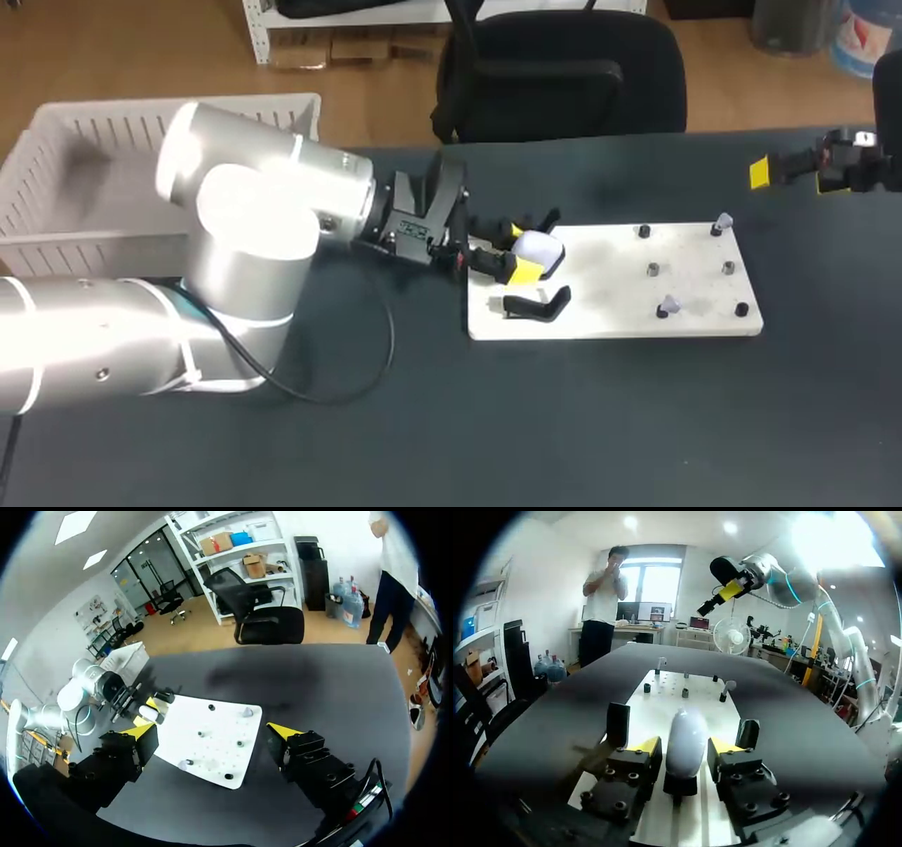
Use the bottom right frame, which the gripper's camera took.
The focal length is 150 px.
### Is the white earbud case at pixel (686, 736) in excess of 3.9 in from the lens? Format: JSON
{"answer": false}

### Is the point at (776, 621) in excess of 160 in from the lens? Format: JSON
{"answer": false}

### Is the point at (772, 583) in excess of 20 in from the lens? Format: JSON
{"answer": false}

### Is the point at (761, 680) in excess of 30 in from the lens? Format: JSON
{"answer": false}

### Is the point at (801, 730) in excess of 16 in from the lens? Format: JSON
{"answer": false}

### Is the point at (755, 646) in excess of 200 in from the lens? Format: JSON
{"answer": false}

